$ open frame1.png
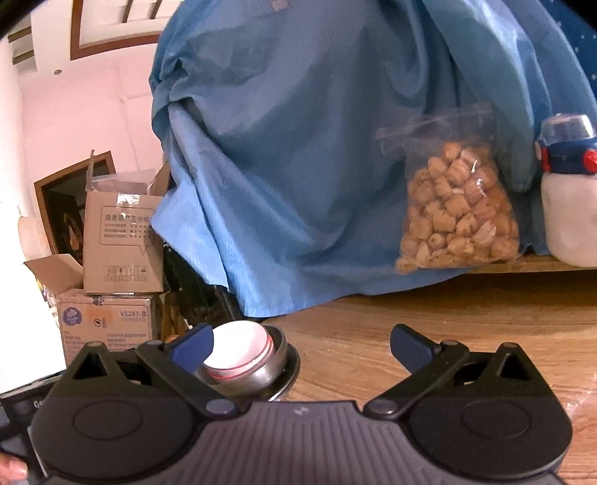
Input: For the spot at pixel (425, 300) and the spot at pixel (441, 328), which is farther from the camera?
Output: Between the spot at pixel (425, 300) and the spot at pixel (441, 328), the more distant from the lens is the spot at pixel (425, 300).
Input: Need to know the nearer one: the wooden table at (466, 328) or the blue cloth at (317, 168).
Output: In the comparison between the wooden table at (466, 328) and the blue cloth at (317, 168), the closer to the camera is the wooden table.
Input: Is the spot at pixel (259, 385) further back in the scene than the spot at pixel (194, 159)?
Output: No.
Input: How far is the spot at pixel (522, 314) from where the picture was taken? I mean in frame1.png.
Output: The range from the camera to the spot at pixel (522, 314) is 260 millimetres.
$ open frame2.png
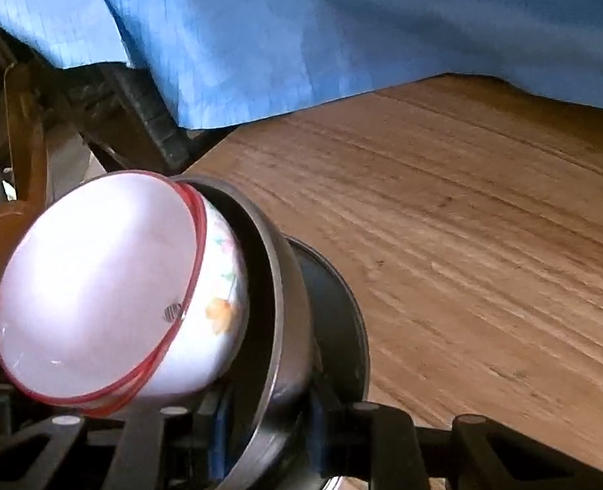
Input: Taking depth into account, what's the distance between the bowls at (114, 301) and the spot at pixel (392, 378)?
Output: The actual distance between the bowls at (114, 301) and the spot at pixel (392, 378) is close to 114 millimetres.
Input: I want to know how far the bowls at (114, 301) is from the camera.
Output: From where the picture was taken, the bowls at (114, 301) is about 147 millimetres away.
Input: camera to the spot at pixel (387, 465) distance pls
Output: Looking through the camera, the spot at pixel (387, 465) is about 72 millimetres away.
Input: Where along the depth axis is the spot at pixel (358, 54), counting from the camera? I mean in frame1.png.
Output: The depth of the spot at pixel (358, 54) is 298 millimetres.
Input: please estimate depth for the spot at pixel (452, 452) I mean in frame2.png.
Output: Seen from the camera, the spot at pixel (452, 452) lies at a depth of 85 millimetres.
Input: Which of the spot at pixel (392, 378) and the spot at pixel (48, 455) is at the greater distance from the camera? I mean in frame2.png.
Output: Between the spot at pixel (392, 378) and the spot at pixel (48, 455), the one lying at greater depth is the spot at pixel (392, 378).
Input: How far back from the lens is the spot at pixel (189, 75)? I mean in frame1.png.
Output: The distance from the camera to the spot at pixel (189, 75) is 426 millimetres.
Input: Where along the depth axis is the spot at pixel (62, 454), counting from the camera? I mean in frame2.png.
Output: The depth of the spot at pixel (62, 454) is 68 millimetres.
